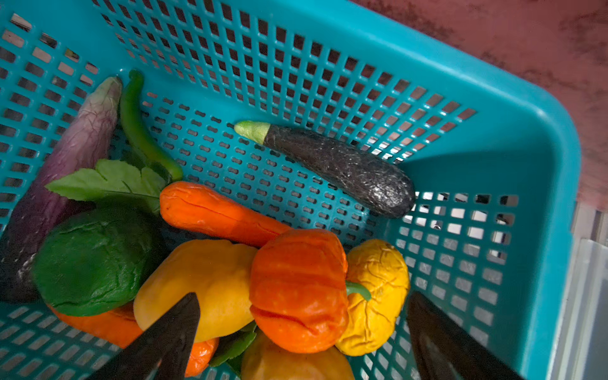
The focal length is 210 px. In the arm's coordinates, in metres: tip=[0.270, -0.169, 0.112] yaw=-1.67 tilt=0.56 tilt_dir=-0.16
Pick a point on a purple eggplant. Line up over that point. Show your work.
Purple eggplant: pixel (98, 117)
Where the gripper would land: (296, 292)
Offset right in the picture: about -0.154 m
Offset up in the picture: about 0.107 m
Picture right, in the arm's axes = (cos(yaw), sin(yaw)) = (cos(-1.67), sin(-1.67)) = (-0.099, -0.995)
Picture up, in the arm's axes = (-sin(yaw), cos(yaw)) = (0.995, -0.099)
Move = offset right * picture right + offset up * picture up = -0.154 * (-0.099, -0.995) + 0.107 * (0.995, -0.099) = (0.122, 0.143) m
New position = tip + move = (0.270, -0.169) + (0.122, 0.143) = (0.392, -0.026) m
Length of the move = sqrt(0.122^2 + 0.143^2) = 0.188 m
Lined up before moving (within 0.02 m)? 0.188 >= 0.02, so no
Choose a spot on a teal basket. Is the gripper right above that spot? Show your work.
Teal basket: pixel (317, 65)
Where the gripper would land: (296, 292)
Offset right in the picture: about 0.013 m
Offset up in the picture: about 0.121 m
Picture right, in the arm's axes = (cos(yaw), sin(yaw)) = (cos(-1.67), sin(-1.67)) = (-0.099, -0.995)
Picture up, in the arm's axes = (-sin(yaw), cos(yaw)) = (0.995, -0.099)
Move = offset right * picture right + offset up * picture up = 0.013 * (-0.099, -0.995) + 0.121 * (0.995, -0.099) = (0.119, -0.025) m
New position = tip + move = (0.270, -0.169) + (0.119, -0.025) = (0.389, -0.194) m
Length of the move = sqrt(0.119^2 + (-0.025)^2) = 0.122 m
Lined up (within 0.02 m)? 0.122 >= 0.02, so no
